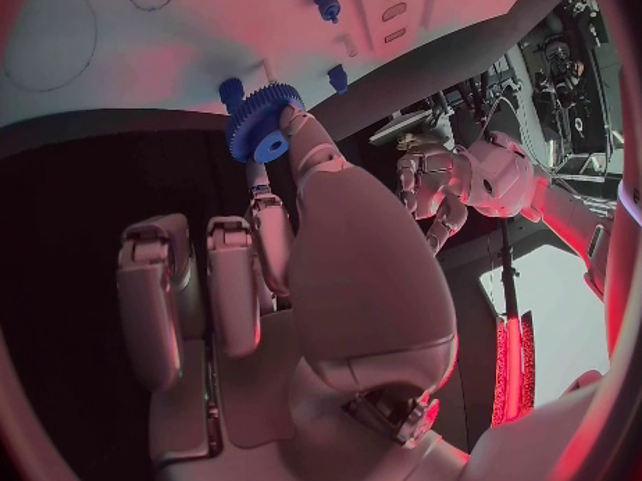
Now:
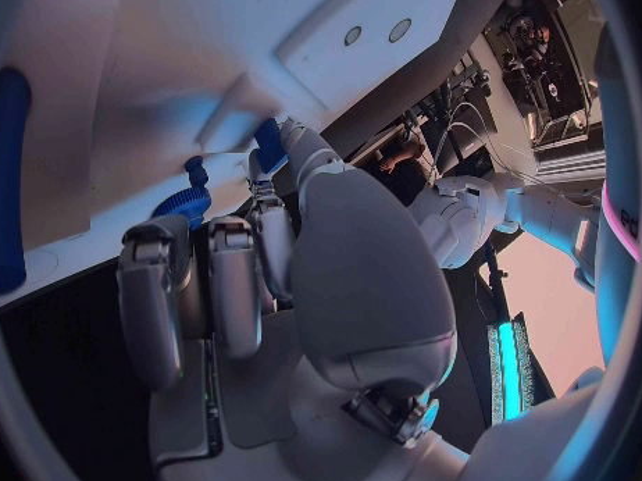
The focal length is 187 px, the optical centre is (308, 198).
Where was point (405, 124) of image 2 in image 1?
[433, 111]
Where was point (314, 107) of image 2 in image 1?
[420, 14]
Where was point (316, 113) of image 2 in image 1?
[417, 22]
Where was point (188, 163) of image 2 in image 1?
out of view
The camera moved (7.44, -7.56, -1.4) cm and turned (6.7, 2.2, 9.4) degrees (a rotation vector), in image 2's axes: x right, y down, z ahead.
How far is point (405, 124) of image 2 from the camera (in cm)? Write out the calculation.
In image 1: (433, 111)
Lens distortion: too large to triangulate
Depth ≈ 134.9 cm
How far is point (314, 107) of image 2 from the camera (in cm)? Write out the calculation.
In image 1: (420, 14)
Lens distortion: too large to triangulate
Depth ≈ 16.3 cm
